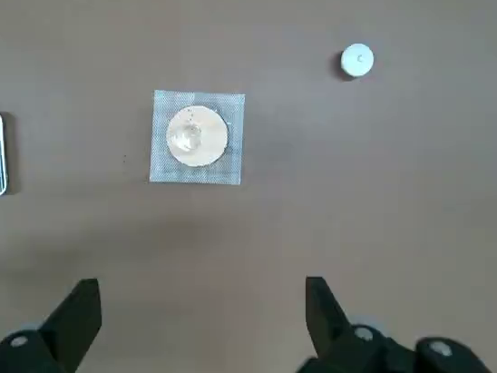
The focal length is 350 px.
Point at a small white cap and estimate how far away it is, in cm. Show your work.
Location: (357, 59)
Edges: (341, 60), (374, 60)
Size in pixels = 374 - 341 = 33 px
Real size ~ 5.2 cm
Distance = focal length * real size / size in pixels = 350 * 5.2 / 33 = 55.2 cm
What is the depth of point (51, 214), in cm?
62.2
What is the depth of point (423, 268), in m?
0.606
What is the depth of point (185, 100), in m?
0.484
